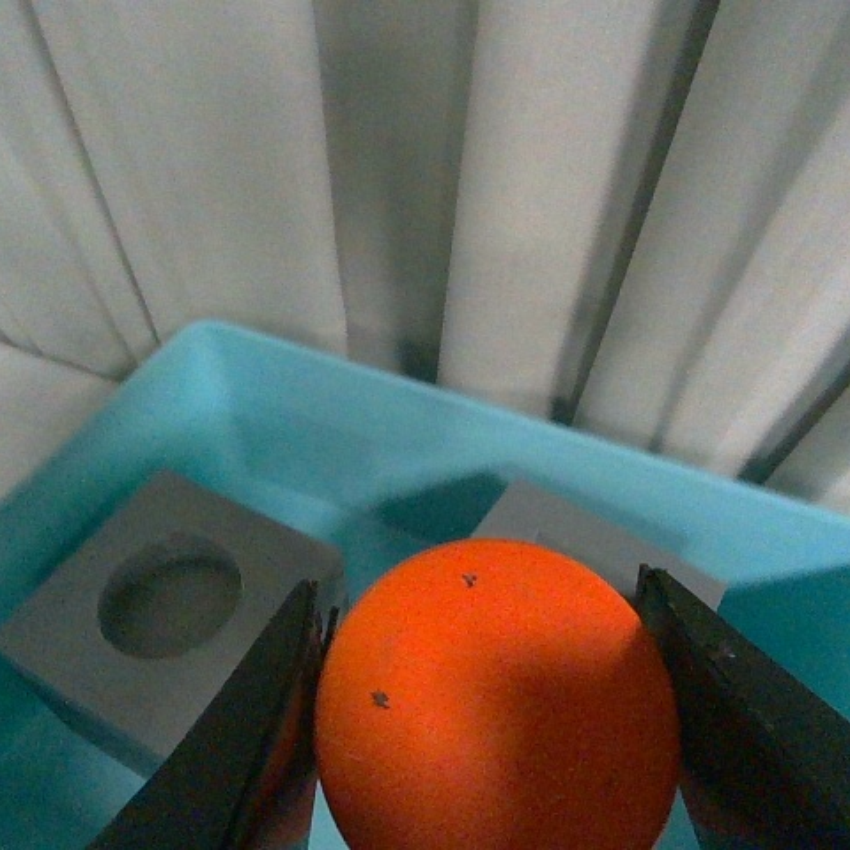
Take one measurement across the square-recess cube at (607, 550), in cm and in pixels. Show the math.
Actual span ≈ 9.0 cm
Endpoints: (492, 505), (721, 596)
Span in pixels = √((721 - 492)² + (596 - 505)²) = 246 px
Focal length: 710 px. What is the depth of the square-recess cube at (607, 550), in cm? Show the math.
Depth = focal length × actual span / span in pixels = 710 × 9.0 / 246 = 26.0 cm
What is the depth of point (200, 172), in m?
0.291
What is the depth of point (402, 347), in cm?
33.8
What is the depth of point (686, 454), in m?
0.294
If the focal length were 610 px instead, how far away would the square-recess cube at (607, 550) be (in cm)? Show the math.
Depth = focal length × actual span / span in pixels = 610 × 9.0 / 246 = 22.3 cm
